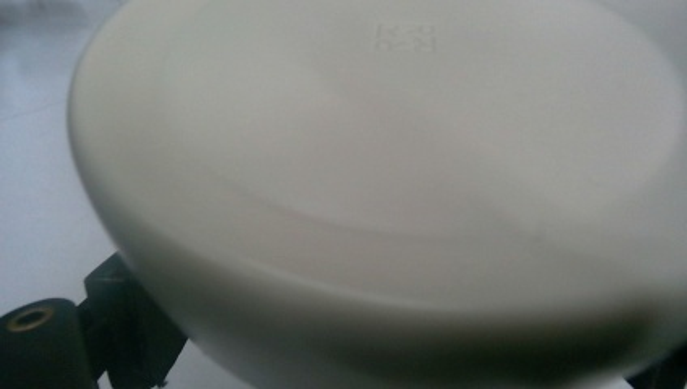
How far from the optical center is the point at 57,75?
247mm

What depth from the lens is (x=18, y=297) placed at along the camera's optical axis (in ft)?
0.474

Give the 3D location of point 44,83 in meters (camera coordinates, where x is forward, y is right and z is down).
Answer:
(0.241, -0.206, -0.077)

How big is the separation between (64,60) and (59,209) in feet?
0.499

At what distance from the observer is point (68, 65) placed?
25.5 cm

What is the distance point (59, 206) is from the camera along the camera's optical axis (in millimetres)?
174

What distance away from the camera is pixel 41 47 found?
27.0 centimetres

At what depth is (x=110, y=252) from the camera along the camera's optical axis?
157mm

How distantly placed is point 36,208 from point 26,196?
0.038 feet

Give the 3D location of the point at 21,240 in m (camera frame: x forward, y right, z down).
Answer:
(0.162, -0.149, 0.021)

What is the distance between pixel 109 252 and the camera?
0.516 ft

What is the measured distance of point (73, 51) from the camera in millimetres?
268

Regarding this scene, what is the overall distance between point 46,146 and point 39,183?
0.100 feet

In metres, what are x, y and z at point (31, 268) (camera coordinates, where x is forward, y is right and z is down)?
(0.153, -0.136, 0.032)

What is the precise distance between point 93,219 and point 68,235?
12 millimetres

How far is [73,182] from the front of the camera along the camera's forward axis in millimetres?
184

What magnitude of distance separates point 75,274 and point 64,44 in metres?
0.222
